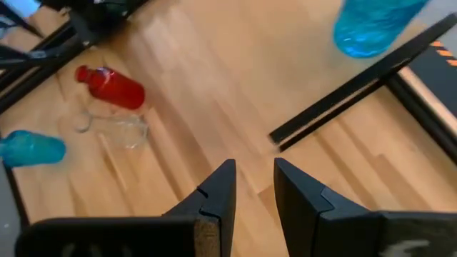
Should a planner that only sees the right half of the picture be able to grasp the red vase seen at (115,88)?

no

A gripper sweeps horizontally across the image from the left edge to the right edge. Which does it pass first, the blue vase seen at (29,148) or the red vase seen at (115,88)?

the blue vase

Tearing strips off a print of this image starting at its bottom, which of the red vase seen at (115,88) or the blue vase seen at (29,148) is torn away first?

the blue vase

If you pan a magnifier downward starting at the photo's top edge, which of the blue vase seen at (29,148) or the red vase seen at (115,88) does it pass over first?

the red vase

